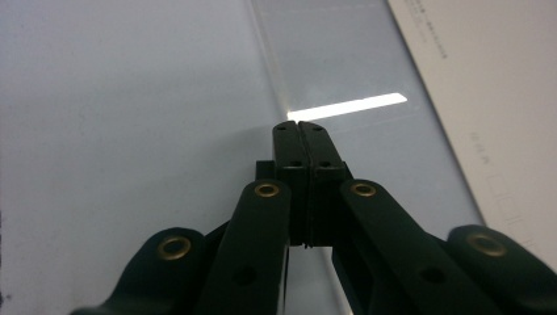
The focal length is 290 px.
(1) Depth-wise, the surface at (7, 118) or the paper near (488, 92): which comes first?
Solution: The surface at (7, 118).
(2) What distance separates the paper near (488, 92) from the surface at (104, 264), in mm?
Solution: 184 mm.
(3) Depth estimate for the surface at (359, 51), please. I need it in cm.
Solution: 13.7 cm.
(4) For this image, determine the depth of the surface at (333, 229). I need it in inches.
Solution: 3.2 in.
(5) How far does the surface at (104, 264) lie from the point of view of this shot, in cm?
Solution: 9.2 cm.
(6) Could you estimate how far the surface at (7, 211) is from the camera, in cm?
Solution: 9.6 cm.
